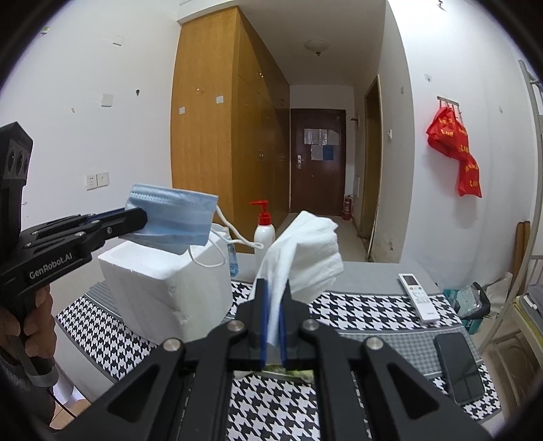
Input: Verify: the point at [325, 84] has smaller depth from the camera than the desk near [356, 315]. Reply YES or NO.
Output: NO
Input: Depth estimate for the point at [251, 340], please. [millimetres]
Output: approx. 74 mm
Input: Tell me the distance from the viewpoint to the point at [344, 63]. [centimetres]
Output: approx. 210.9 cm
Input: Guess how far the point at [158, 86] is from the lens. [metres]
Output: approx. 1.193 m
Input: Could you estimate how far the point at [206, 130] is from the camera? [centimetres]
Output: approx. 141.3 cm
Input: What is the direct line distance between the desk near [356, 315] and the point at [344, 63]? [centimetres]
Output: approx. 321.0 cm
